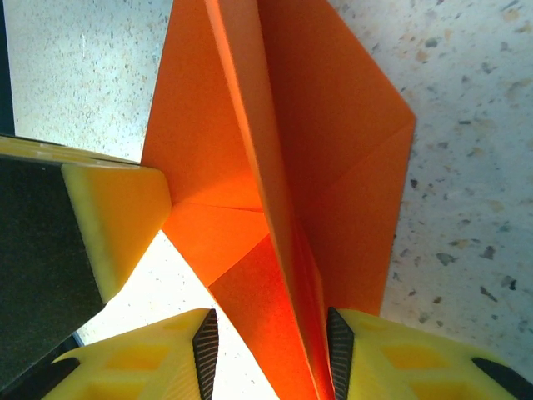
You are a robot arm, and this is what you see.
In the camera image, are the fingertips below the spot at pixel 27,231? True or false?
true
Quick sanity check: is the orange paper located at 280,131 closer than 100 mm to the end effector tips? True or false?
true
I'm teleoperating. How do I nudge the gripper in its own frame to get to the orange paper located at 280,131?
right by 2 mm / up by 48 mm / forward by 32 mm
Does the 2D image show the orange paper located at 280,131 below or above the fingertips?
above
